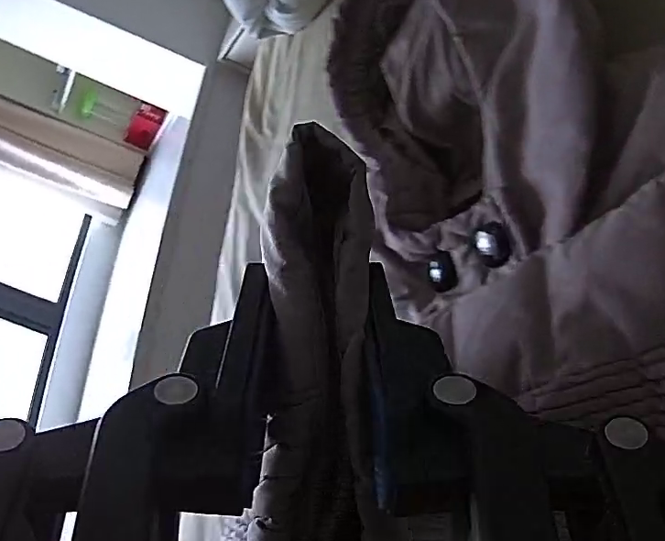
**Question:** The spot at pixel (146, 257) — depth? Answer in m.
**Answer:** 1.626

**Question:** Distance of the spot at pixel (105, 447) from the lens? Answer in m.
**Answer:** 0.070

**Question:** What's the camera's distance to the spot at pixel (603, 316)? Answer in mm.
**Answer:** 226

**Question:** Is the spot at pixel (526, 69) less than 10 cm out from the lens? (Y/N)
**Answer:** N.

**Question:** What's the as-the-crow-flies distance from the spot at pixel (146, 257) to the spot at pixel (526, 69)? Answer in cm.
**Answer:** 149.9

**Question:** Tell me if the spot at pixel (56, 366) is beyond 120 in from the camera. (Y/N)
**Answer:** N.

